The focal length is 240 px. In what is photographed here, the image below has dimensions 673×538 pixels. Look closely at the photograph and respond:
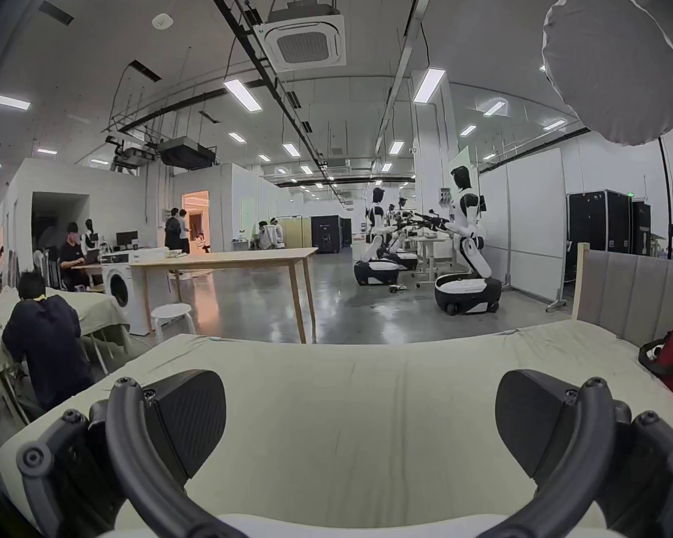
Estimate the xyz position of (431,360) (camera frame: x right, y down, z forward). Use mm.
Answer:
(321, 320, 745)

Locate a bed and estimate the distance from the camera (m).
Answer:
[350,405], 0.568 m

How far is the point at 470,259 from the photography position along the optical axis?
87.71 inches

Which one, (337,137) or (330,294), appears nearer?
(330,294)

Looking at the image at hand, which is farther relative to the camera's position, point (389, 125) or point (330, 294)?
point (389, 125)

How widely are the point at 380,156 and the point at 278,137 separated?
12.597 ft

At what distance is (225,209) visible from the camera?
6.428 m

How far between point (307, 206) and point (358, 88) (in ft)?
13.922

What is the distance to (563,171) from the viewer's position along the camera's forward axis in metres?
1.581

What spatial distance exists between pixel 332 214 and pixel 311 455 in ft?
26.223

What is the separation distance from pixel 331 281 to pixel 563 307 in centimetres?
365.3

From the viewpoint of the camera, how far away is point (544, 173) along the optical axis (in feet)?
6.052

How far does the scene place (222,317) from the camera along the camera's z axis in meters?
2.743

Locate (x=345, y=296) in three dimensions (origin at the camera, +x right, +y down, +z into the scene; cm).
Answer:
(12.2, 38.5, 336.9)

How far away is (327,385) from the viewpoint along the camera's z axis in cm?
66.5

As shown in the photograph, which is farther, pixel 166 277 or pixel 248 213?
pixel 248 213

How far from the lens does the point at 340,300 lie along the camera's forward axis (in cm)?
320.6

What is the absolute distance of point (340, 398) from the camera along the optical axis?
1.978 ft
